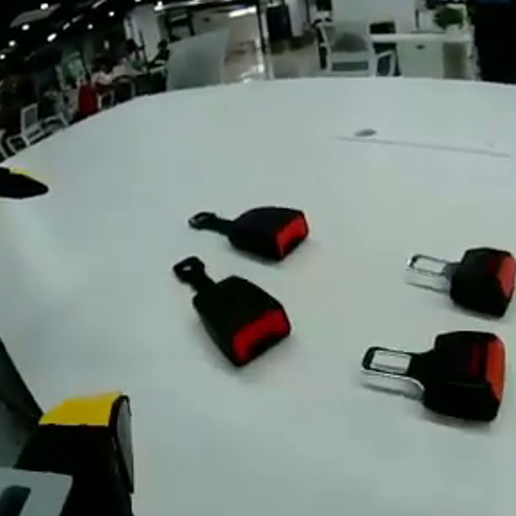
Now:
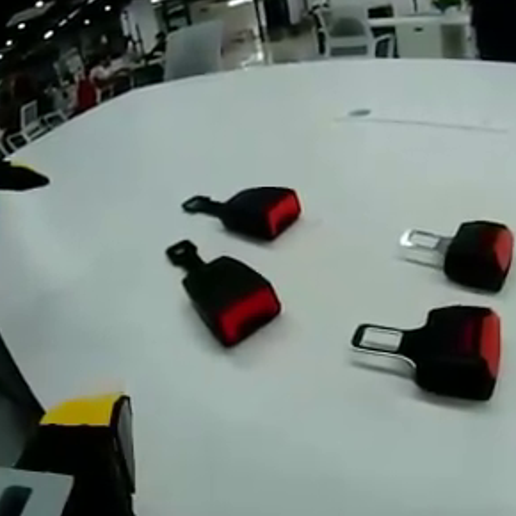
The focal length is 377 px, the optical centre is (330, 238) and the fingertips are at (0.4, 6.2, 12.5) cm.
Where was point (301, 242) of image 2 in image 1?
[309, 263]
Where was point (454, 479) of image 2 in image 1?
[459, 495]
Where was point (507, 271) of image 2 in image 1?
[511, 297]
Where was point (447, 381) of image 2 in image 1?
[454, 404]
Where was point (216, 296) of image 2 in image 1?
[226, 315]
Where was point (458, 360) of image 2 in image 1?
[464, 384]
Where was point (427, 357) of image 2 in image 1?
[434, 380]
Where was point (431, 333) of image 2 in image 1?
[438, 357]
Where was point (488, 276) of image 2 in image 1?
[492, 302]
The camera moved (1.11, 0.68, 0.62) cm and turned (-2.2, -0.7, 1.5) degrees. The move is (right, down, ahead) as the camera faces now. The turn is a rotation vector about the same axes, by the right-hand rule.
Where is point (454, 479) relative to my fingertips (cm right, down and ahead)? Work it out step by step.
Match in image 1: (459, 495)
Lens distortion: too large to triangulate
Estimated depth ≈ 15.0 cm
Right of the camera ≈ 6.1 cm
Down from the camera ≈ 11.9 cm
Offset = (right, down, depth) - fingertips = (6.1, 11.9, 15.0) - (0.4, 6.2, 12.5) = (5.7, 5.7, 2.5) cm
Is that point where the fingertips would close? no
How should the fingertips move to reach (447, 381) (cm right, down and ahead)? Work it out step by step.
Match in image 1: (454, 404)
Lens distortion: too large to triangulate
Estimated depth ≈ 18.9 cm
Right of the camera ≈ 6.4 cm
Down from the camera ≈ 7.9 cm
Offset = (right, down, depth) - fingertips = (6.4, 7.9, 18.9) - (0.4, 6.2, 12.5) = (6.0, 1.7, 6.4) cm
Is that point where the fingertips would close? no
